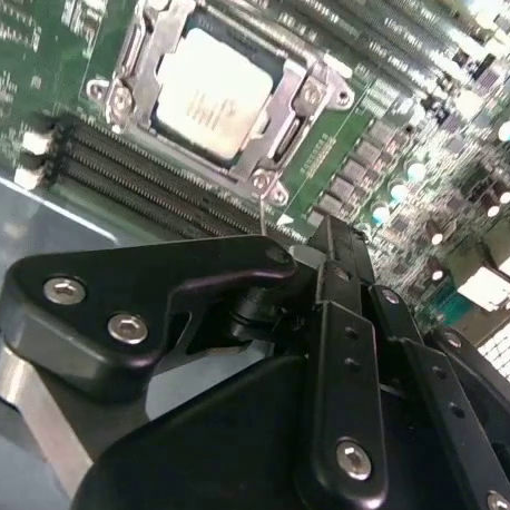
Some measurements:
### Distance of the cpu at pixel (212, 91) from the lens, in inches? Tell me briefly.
In camera coordinates, the cpu at pixel (212, 91) has a depth of 7.4 in.

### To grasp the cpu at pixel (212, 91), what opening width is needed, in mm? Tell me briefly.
Edge to edge, the cpu at pixel (212, 91) spans 44 mm.

